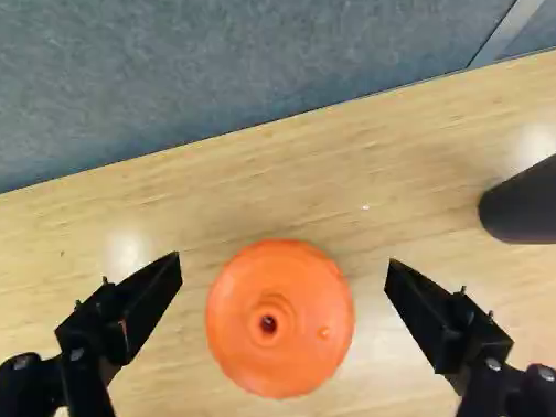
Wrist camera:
> Find the depth of the point at (334, 158).
[a] 555 mm
[b] 347 mm
[c] 888 mm
[d] 217 mm
[b]
> Camera distance of the point at (153, 190)?
[a] 373 mm
[b] 198 mm
[c] 56 mm
[d] 105 mm
[a]
> For my depth test, please say which of the point at (36, 130) and the point at (266, 256) is the farther object.
[a] the point at (36, 130)
[b] the point at (266, 256)
[a]
> Out of the point at (377, 339) and the point at (55, 228), which one is the farther away?
[a] the point at (377, 339)
[b] the point at (55, 228)
[b]
> How far does the point at (11, 238) lie from the point of view of this shot?
[a] 387 mm
[b] 712 mm
[a]
> Estimate the real-world distance between the point at (153, 190) and the point at (36, 130).
[a] 28 mm
[b] 85 mm
[c] 48 mm
[d] 150 mm
[d]
> Next, the distance between the point at (377, 339) and the point at (55, 228).
[a] 172 mm
[b] 279 mm
[c] 454 mm
[d] 738 mm
[c]
